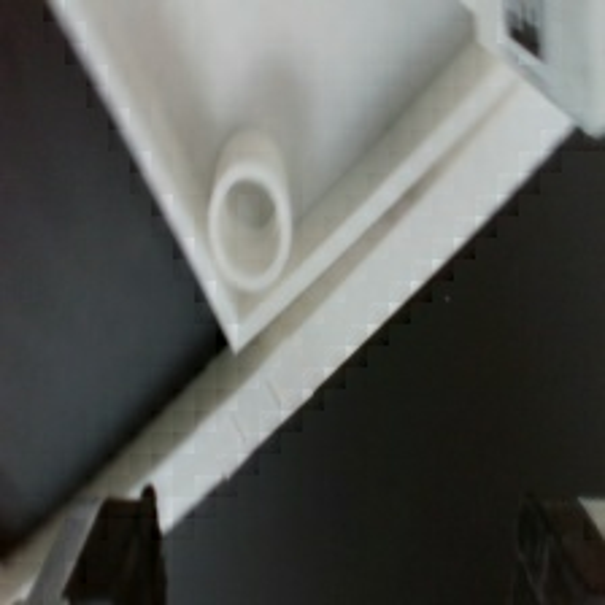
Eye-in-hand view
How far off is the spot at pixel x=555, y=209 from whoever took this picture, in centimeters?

21.3 centimeters.

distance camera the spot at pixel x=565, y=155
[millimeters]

205 millimeters.

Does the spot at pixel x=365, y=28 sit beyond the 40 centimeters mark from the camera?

No.

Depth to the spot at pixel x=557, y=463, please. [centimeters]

26.1 centimeters.

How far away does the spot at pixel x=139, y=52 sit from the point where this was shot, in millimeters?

176 millimeters.

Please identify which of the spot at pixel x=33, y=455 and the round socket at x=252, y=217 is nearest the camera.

The round socket at x=252, y=217.

